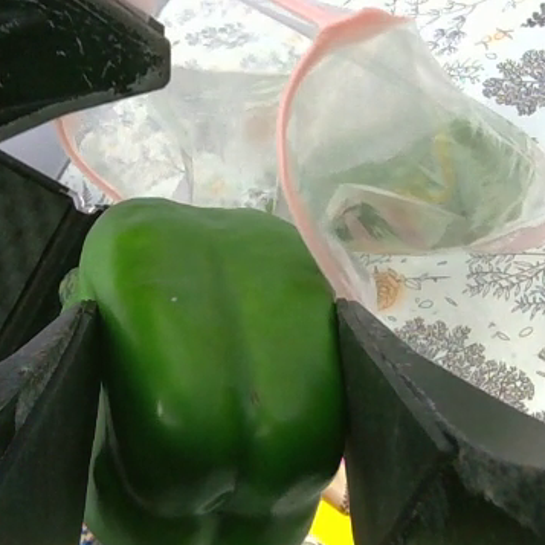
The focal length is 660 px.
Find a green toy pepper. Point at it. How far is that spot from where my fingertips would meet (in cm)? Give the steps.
Where the fingertips would meet: pixel (218, 317), depth ≈ 14.9 cm
Green toy pepper: pixel (222, 403), depth ≈ 11.9 cm
Forward = object depth - fingertip depth = 11.9 - 14.9 = -3.0 cm
Right of the fingertips ≈ 0.1 cm
Down from the fingertips ≈ 1.2 cm
Total distance = sqrt(forward^2 + right^2 + down^2) = sqrt((-3.0)^2 + 0.1^2 + 1.2^2) = 3.2 cm
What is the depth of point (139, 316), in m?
0.128
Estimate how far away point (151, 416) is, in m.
0.118
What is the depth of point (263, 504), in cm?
12.4
